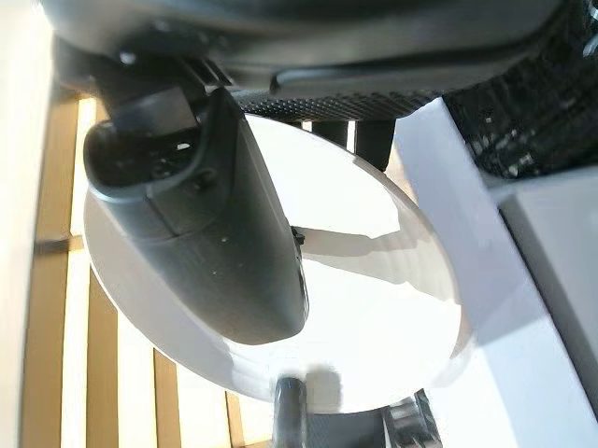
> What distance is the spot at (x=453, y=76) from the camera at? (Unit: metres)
0.050m.
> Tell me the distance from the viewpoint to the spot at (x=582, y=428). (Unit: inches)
4.3in.
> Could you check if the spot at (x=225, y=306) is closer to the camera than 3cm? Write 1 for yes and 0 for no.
0
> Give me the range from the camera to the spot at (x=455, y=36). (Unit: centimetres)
4.2cm.
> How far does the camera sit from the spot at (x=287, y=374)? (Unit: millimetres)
163mm.
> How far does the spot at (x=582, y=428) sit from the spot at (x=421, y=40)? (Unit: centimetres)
15.8cm.
